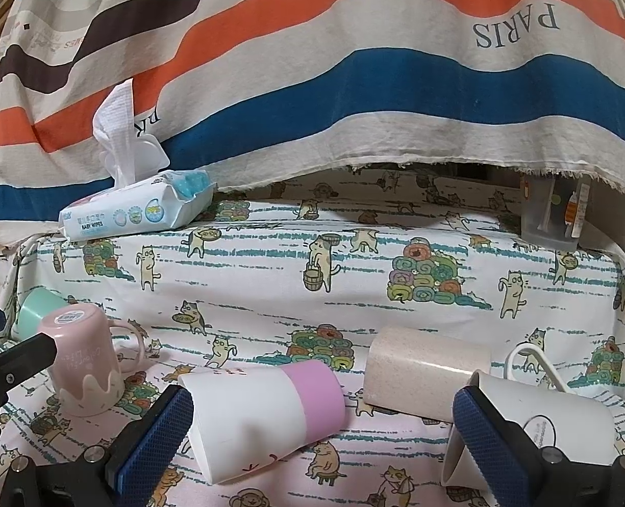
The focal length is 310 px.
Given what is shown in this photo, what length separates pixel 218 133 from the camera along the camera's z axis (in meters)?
0.362

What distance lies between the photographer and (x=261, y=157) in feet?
1.190

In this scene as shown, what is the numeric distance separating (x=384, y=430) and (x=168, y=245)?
0.286 m

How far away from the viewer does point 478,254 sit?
0.274 metres

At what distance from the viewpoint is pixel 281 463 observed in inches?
7.54

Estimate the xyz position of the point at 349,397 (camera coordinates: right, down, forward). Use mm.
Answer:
(35, 137, 274)

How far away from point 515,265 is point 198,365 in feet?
1.178

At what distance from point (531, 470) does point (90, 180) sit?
1.903 feet

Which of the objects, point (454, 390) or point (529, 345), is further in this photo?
point (529, 345)

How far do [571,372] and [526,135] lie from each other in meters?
0.286

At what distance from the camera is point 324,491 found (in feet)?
0.539

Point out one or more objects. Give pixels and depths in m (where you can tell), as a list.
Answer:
- beige cup [426,370]: 0.228 m
- pink band [319,400]
- white mug [543,426]
- clear holder [553,212]

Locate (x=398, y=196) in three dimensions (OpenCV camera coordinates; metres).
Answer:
(0.123, -0.084, 0.436)

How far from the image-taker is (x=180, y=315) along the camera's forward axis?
330mm

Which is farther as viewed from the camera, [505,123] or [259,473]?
[505,123]

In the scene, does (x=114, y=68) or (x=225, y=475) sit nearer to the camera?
(x=225, y=475)

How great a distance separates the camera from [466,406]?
9.1 cm

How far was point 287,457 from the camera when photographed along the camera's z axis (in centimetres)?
19.7
